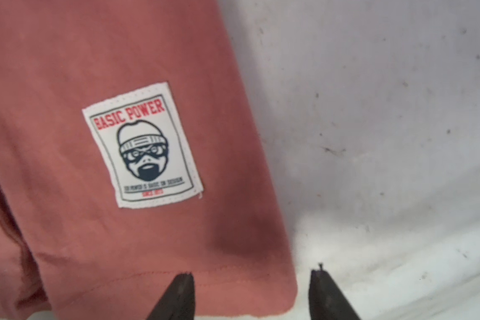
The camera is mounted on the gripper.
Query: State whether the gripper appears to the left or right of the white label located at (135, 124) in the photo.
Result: right
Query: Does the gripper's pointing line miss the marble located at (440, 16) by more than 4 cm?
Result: yep
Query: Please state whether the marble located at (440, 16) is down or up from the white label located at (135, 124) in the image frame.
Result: up
